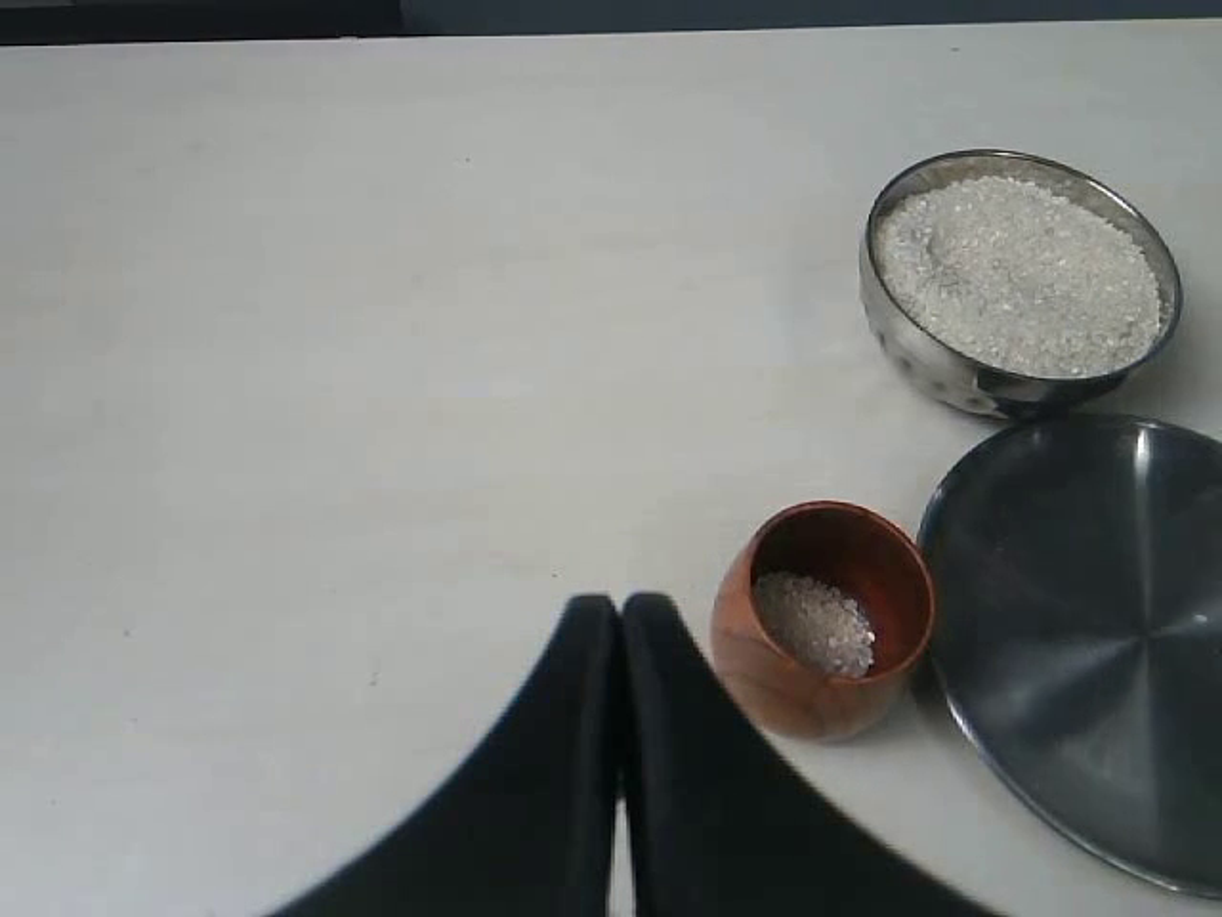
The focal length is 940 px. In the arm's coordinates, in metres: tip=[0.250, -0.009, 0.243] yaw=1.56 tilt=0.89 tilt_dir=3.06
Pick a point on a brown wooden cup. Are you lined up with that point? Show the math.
Brown wooden cup: at (842, 545)
Going straight down, the gripper lands at: (552, 864)
Gap right in the image: about 0.104 m
Gap up in the image: about 0.105 m
Image right, in the arm's axes = (cos(yaw), sin(yaw)) = (cos(1.56), sin(1.56)) = (0.011, 1.000)
Image up, in the arm's axes = (-sin(yaw), cos(yaw)) = (-1.000, 0.011)
Move = gap right * image right + gap up * image up = 0.104 * (0.011, 1.000) + 0.105 * (-1.000, 0.011) = (-0.104, 0.105) m
New position = tip + move = (0.250, -0.009) + (-0.104, 0.105) = (0.146, 0.096) m
Length of the move = sqrt((-0.104)^2 + 0.105^2) = 0.148 m
Lined up (within 0.02 m)? 0.148 >= 0.02, so no
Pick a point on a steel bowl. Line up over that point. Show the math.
Steel bowl: at (936, 367)
Going straight down, the gripper lands at: (552, 864)
Gap right in the image: about 0.159 m
Gap up in the image: about 0.192 m
Image right, in the arm's axes = (cos(yaw), sin(yaw)) = (cos(1.56), sin(1.56)) = (0.011, 1.000)
Image up, in the arm's axes = (-sin(yaw), cos(yaw)) = (-1.000, 0.011)
Move = gap right * image right + gap up * image up = 0.159 * (0.011, 1.000) + 0.192 * (-1.000, 0.011) = (-0.190, 0.161) m
New position = tip + move = (0.250, -0.009) + (-0.190, 0.161) = (0.060, 0.152) m
Length of the move = sqrt((-0.190)^2 + 0.161^2) = 0.249 m
Lined up to begin with (within 0.02 m)? 0.249 >= 0.02, so no
